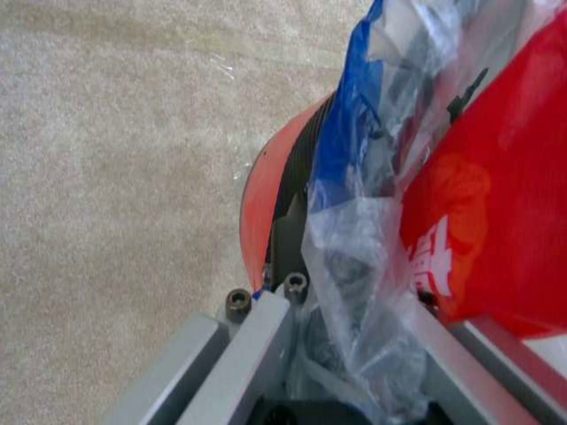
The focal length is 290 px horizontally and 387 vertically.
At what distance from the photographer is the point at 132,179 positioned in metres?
0.49

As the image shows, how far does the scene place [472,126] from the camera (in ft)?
0.28

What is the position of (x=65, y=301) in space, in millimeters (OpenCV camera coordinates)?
(-309, 95, 407)

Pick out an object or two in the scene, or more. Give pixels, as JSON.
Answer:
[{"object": "clear bag", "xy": [355, 265]}]

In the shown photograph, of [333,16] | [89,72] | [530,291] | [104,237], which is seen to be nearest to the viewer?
[530,291]

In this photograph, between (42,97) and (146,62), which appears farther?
(146,62)

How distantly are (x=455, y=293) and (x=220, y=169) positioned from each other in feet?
1.70

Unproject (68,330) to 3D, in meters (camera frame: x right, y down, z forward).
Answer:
(-0.299, 0.124, 0.400)

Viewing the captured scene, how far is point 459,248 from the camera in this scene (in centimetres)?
8.4

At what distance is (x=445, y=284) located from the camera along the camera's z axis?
89 mm

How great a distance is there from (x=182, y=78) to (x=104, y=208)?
24.9 cm

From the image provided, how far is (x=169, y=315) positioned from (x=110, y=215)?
15.4cm

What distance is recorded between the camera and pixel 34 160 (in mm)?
436

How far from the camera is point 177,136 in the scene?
547 mm

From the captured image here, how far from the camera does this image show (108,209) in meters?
0.46

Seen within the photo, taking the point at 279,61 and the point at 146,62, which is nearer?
the point at 146,62

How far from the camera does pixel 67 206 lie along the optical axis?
1.438 ft

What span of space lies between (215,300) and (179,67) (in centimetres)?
36.0
